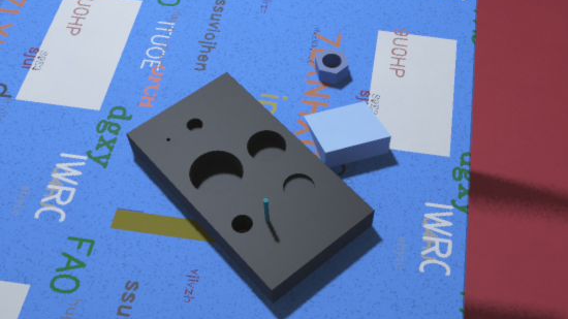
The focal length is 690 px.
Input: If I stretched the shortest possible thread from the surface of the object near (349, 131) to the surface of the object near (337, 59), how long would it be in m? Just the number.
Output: 0.03
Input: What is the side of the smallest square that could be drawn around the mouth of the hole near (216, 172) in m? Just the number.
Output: 0.05
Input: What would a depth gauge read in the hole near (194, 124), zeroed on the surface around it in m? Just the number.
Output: 0.01
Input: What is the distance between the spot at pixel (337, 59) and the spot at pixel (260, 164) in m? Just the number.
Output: 0.17
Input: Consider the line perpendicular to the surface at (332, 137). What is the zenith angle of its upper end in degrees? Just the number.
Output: 22
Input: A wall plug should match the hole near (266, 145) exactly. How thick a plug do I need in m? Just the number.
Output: 0.04
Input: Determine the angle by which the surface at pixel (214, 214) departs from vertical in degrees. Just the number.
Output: 90
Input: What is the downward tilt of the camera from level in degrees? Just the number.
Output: 55
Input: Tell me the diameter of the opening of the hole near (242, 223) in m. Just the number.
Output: 0.02
